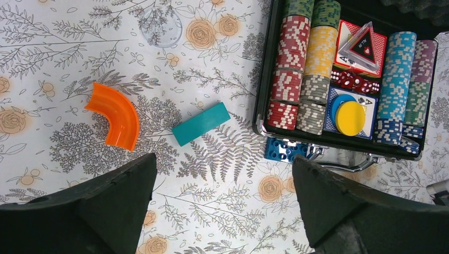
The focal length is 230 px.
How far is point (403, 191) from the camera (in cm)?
41.0
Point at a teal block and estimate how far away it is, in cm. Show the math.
Position in the image: (214, 116)
Edges: (175, 138), (226, 110)
Size in the image = √((226 - 175)² + (138 - 110)²) = 58 px
Real size ≈ 7.5 cm
Distance = focal length · real size / size in the image = 230 · 7.5 / 58 = 29.7 cm
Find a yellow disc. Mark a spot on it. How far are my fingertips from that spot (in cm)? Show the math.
Where the fingertips would meet: pixel (222, 158), depth ≈ 14.9 cm
Yellow disc: pixel (350, 117), depth ≈ 32.2 cm
Forward = object depth - fingertip depth = 32.2 - 14.9 = 17.3 cm
Right of the fingertips ≈ 18.0 cm
Down from the fingertips ≈ -3.5 cm
Total distance = √(forward² + right² + down²) = √(17.3² + 18.0² + (-3.5)²) = 25.2 cm
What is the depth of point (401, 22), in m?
0.341
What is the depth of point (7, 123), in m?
0.245
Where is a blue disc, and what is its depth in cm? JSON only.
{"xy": [345, 98], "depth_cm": 32.5}
